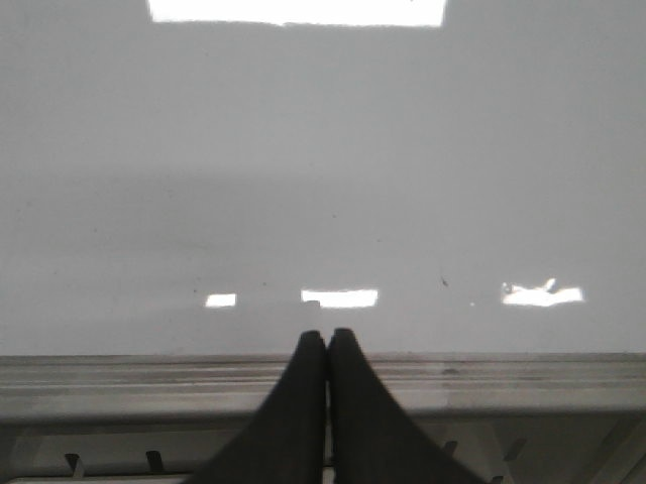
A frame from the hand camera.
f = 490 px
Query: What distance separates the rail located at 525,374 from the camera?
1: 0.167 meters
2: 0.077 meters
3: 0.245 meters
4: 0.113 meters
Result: 1
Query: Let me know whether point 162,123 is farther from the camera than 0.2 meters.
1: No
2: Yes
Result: 1
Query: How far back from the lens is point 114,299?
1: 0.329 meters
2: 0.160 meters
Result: 2
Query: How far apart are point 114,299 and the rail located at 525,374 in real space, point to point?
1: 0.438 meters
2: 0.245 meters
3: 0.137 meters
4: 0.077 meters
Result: 3
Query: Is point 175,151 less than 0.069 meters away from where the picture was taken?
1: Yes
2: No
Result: 2
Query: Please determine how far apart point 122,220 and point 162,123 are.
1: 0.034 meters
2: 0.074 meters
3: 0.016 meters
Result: 1
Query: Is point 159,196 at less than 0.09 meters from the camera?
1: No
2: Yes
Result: 1
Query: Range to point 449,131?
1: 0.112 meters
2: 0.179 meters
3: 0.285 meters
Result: 2
